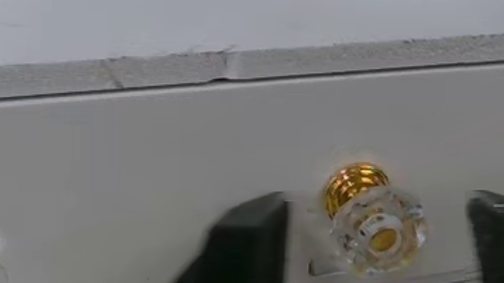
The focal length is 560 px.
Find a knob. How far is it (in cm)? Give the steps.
Position in the image: (378, 230)
Opposite edges: (362, 163), (388, 270)
Size in the image = √((388 - 362)² + (270 - 163)²) = 110 px
Actual size ≈ 2.2 cm
Depth = focal length × actual size / size in the image = 560 × 2.2 / 110 = 11.2 cm
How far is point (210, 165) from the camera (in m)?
0.102
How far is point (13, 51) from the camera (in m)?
0.093
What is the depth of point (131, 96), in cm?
9.3
